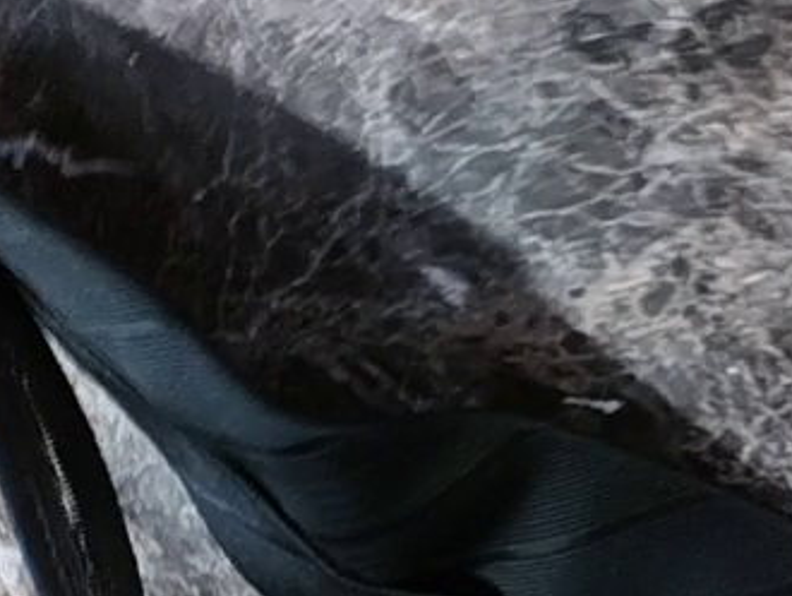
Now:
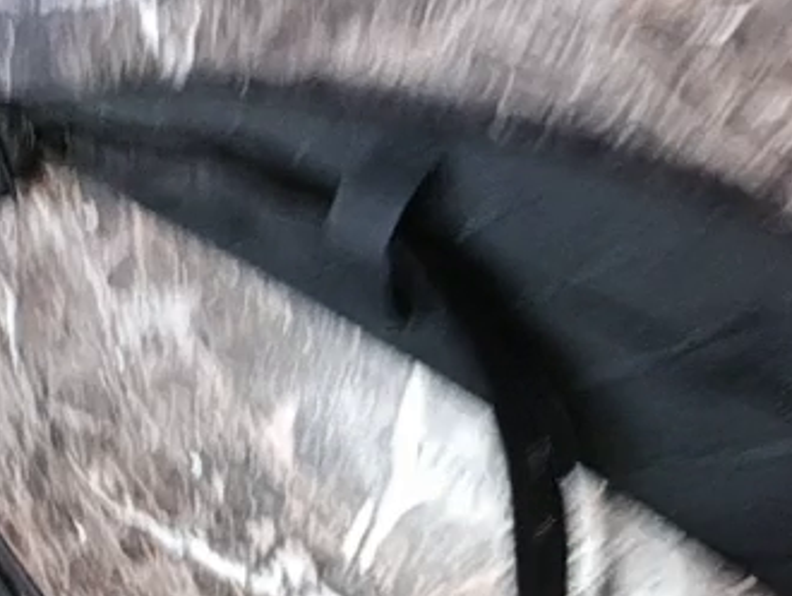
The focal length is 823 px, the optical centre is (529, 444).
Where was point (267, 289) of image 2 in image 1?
hidden
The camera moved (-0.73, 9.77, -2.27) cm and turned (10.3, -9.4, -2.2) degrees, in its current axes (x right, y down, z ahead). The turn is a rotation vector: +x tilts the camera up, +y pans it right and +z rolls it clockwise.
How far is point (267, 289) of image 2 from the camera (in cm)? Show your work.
Same point in image 1: hidden, so can't triangulate
Depth ≈ 20.0 cm
